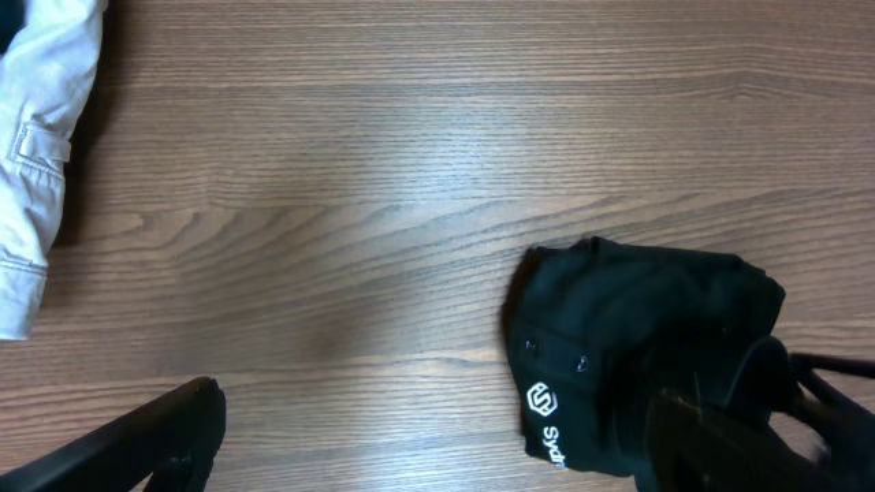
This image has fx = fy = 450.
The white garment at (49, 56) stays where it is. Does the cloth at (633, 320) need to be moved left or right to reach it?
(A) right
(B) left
B

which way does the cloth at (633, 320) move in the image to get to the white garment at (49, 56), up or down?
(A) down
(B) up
B

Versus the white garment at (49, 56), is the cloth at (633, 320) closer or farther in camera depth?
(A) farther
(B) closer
A

